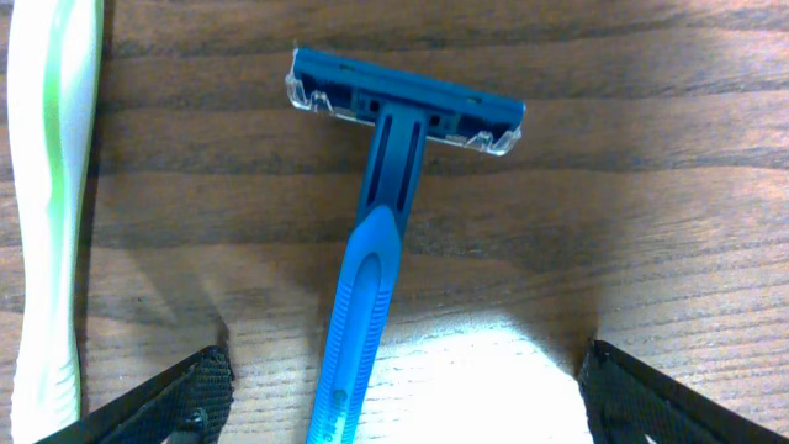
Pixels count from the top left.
Within the frame, could more equal-width items be lined up side by side to the right of the green-and-white toothbrush at column 51, row 211 than to its left?
[A] yes [B] no
A
Compared with panning right, does panning the camera left carry more or less chance of the green-and-white toothbrush at column 51, row 211 blocking the middle of the view?
[A] more [B] less
A
